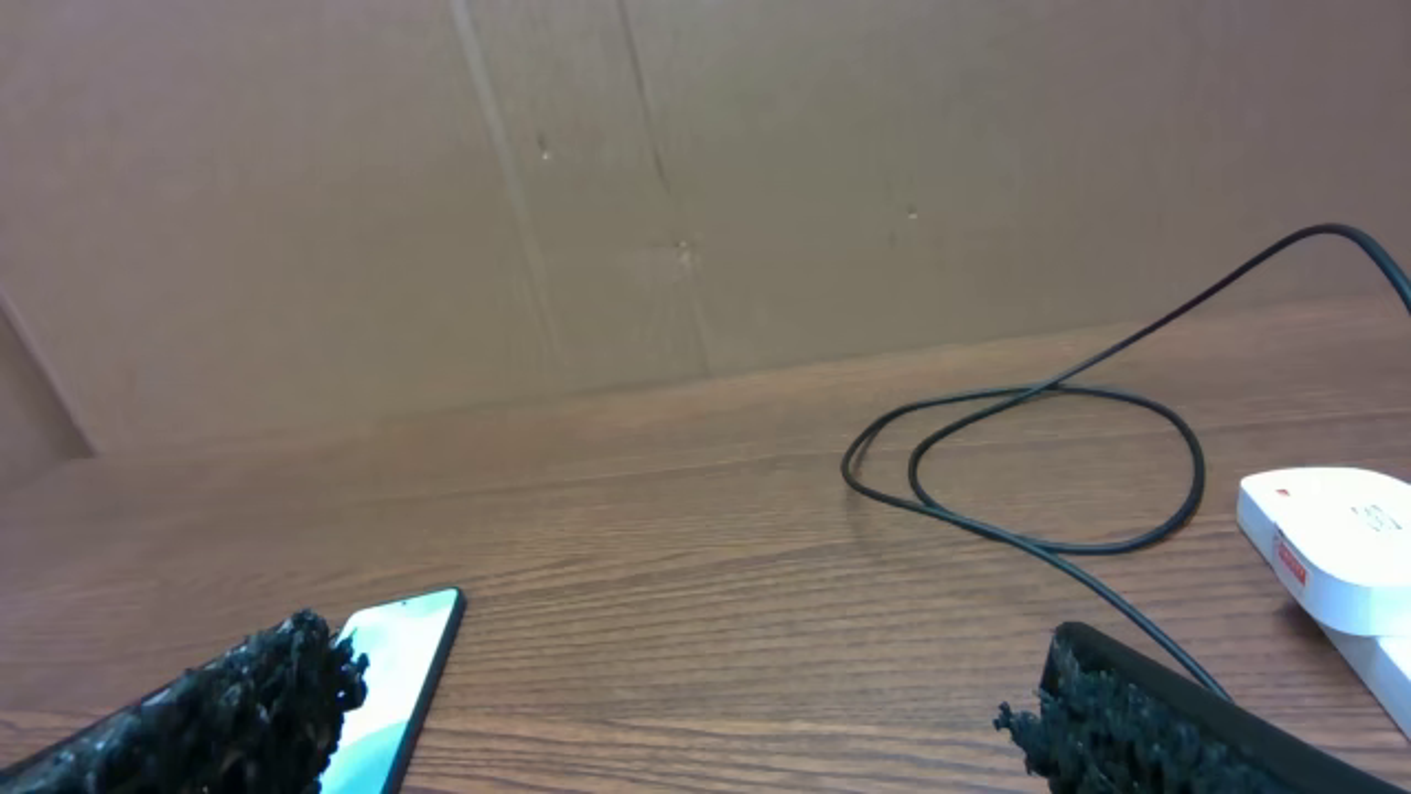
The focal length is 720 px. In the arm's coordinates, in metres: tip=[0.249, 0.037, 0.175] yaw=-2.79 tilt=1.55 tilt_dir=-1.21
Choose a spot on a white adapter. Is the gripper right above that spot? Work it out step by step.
White adapter: pixel (1326, 517)
Going straight down, the gripper lands: below the image
Gap right in the image ≈ 0.225 m
Gap up in the image ≈ 0.169 m
Image right, in the arm's axes = (cos(yaw), sin(yaw)) = (cos(-2.79), sin(-2.79)) = (-0.939, -0.344)
Image up, in the arm's axes = (-sin(yaw), cos(yaw)) = (0.344, -0.939)
Move = gap right × image right + gap up × image up = 0.225 × (-0.939, -0.344) + 0.169 × (0.344, -0.939) = (-0.153, -0.236) m
New position = tip + move = (0.249, 0.037) + (-0.153, -0.236) = (0.096, -0.199) m
Distance to move = √((-0.153)² + (-0.236)²) = 0.281 m
Lined up (within 0.02 m)? 0.281 ≥ 0.02, so no
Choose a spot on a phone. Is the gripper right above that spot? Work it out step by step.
Phone: pixel (404, 629)
Going straight down, the gripper lands: below the image
Gap right in the image ≈ -0.219 m
Gap up in the image ≈ 0.240 m
Image right, in the arm's axes = (cos(yaw), sin(yaw)) = (cos(-2.79), sin(-2.79)) = (-0.939, -0.344)
Image up, in the arm's axes = (-sin(yaw), cos(yaw)) = (0.344, -0.939)
Move = gap right × image right + gap up × image up = -0.219 × (-0.939, -0.344) + 0.240 × (0.344, -0.939) = (0.288, -0.150) m
New position = tip + move = (0.249, 0.037) + (0.288, -0.150) = (0.537, -0.113) m
Distance to move = √(0.288² + (-0.150)²) = 0.325 m
Lined up (within 0.02 m)? 0.325 ≥ 0.02, so no
